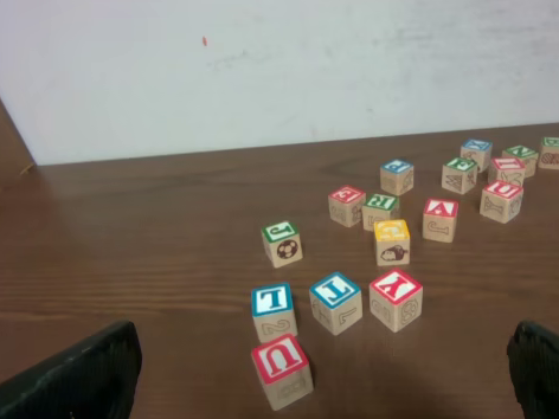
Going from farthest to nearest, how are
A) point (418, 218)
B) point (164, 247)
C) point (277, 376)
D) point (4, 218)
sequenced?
1. point (4, 218)
2. point (164, 247)
3. point (418, 218)
4. point (277, 376)

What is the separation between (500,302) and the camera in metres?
0.288

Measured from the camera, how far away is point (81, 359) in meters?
0.080

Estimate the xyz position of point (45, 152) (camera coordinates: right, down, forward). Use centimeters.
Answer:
(-39.7, -9.9, 70.0)

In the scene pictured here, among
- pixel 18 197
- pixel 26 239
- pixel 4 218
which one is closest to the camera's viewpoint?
pixel 26 239

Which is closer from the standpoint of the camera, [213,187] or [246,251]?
[246,251]

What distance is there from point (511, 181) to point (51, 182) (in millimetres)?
656

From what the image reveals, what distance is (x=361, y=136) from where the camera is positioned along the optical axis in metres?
0.600

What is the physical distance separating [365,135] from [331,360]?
1.332ft

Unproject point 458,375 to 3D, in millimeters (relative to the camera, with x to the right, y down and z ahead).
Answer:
(120, 112, 245)

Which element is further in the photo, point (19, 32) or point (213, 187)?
point (19, 32)

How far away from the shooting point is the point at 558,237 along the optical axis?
33.5 centimetres

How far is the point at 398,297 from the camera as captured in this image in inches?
10.78

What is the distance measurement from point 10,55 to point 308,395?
65.5cm

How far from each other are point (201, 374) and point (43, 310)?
18.8cm

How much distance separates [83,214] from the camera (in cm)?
53.1

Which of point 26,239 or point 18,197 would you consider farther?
point 18,197

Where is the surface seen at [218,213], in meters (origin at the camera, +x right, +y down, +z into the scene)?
(-0.072, 0.005, 0.477)

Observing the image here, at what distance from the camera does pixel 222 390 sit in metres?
0.273

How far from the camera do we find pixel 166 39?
1.857 feet

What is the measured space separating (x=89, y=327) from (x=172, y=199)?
0.698 feet

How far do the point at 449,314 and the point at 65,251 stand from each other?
0.413 meters

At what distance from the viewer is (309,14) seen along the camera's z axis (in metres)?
0.517
